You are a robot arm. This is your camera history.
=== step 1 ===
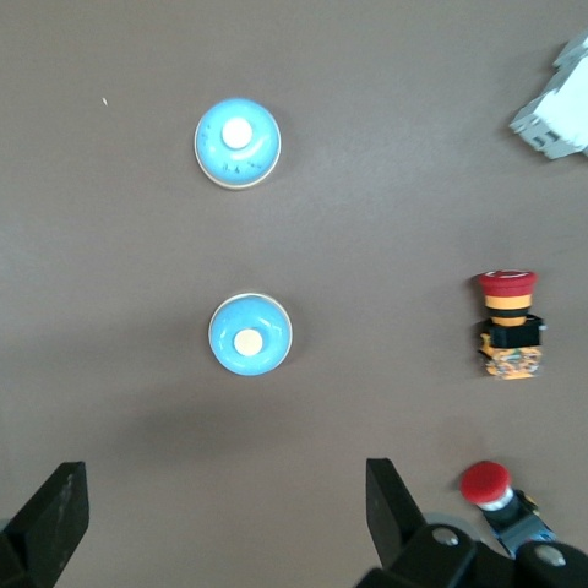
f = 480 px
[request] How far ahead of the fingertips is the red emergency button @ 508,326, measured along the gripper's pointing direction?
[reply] about 176 millimeters
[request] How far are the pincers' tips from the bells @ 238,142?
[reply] about 224 millimeters
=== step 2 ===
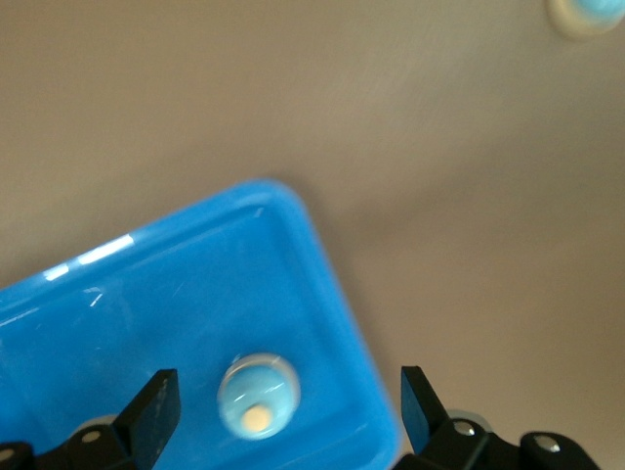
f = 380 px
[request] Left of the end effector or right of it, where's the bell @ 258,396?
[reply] left
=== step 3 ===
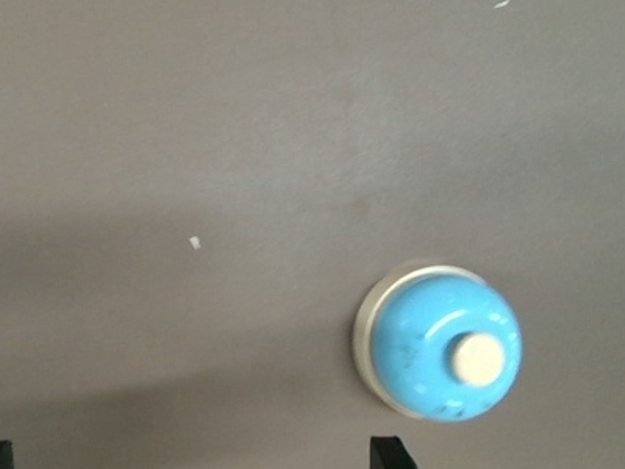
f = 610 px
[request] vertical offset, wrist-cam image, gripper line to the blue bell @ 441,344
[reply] 9 millimeters up
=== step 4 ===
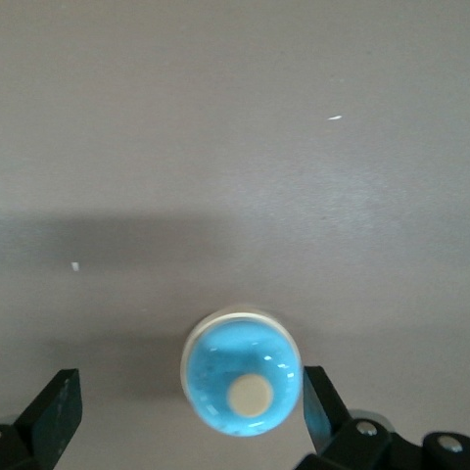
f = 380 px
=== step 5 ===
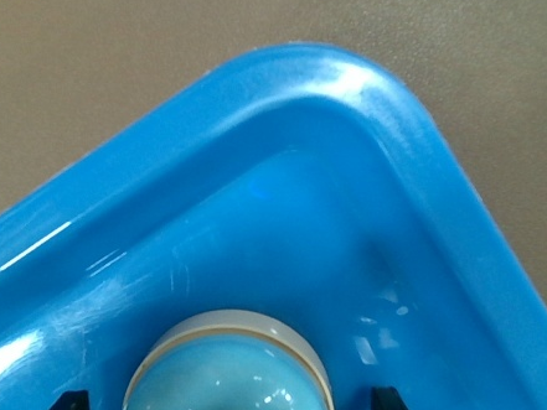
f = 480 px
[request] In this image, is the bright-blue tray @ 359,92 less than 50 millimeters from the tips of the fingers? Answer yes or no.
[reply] no
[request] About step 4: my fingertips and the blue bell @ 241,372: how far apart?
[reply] about 27 millimeters
